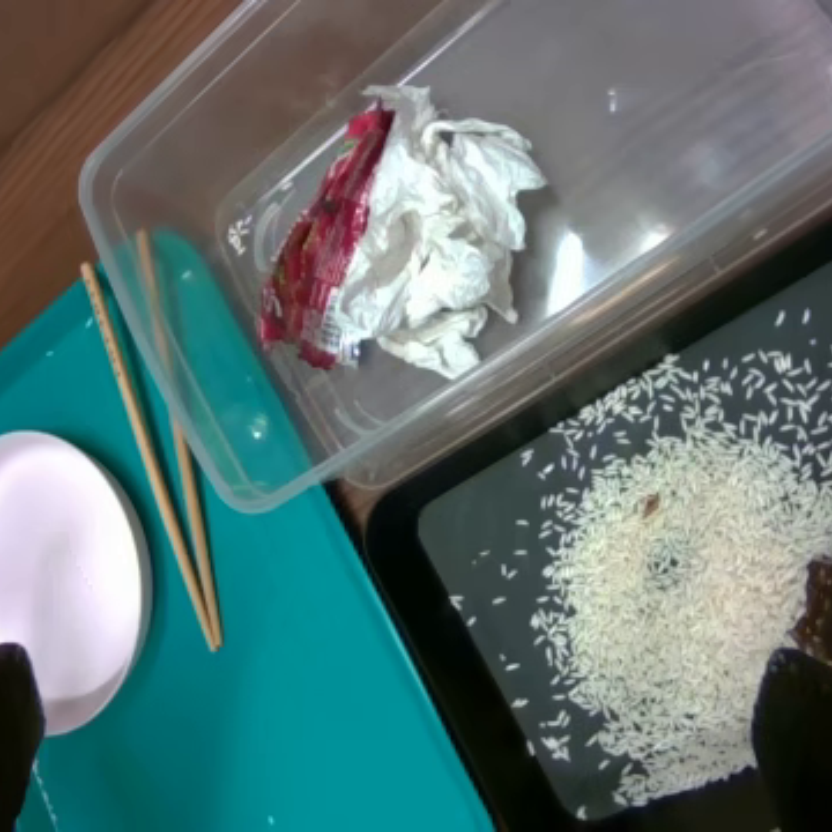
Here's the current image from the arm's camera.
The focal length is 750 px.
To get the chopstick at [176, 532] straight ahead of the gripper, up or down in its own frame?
Go down.
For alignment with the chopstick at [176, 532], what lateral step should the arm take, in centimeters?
Maybe 12.6 cm to the left.
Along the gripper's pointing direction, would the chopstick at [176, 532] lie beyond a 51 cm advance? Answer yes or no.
no
